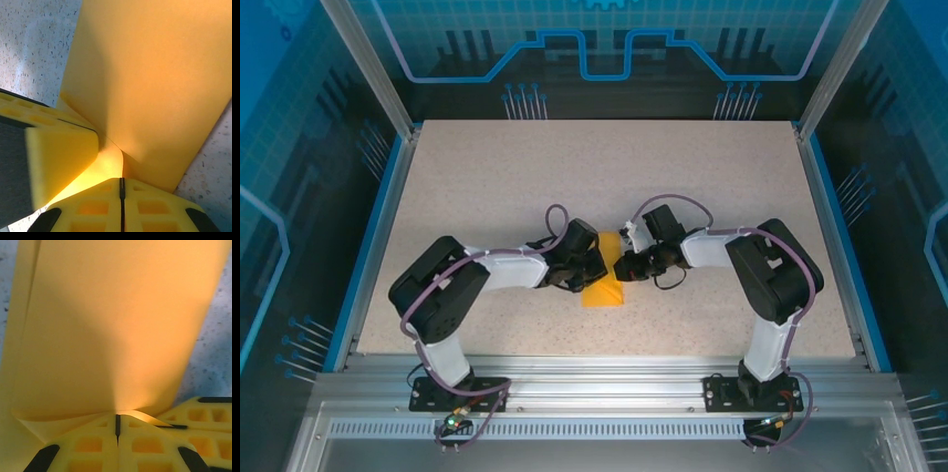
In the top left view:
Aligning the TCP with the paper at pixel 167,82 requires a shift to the right.
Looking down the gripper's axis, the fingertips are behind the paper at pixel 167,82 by 0.8 cm.
